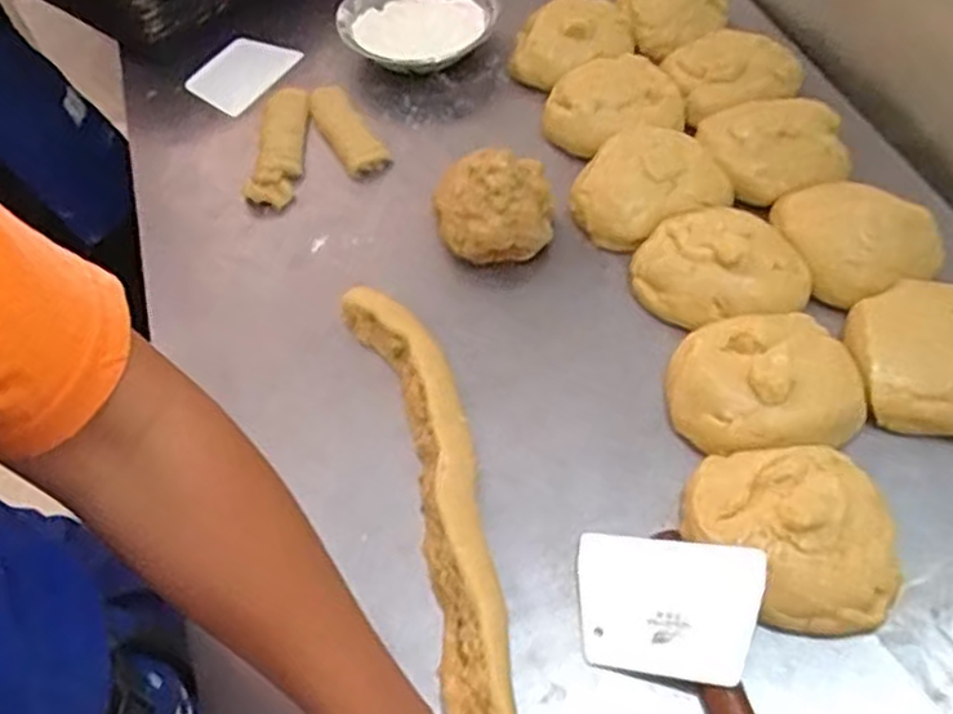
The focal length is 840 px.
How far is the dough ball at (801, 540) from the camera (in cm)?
61.3
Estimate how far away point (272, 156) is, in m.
0.934
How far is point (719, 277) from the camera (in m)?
0.741
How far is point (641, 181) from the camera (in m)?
0.817
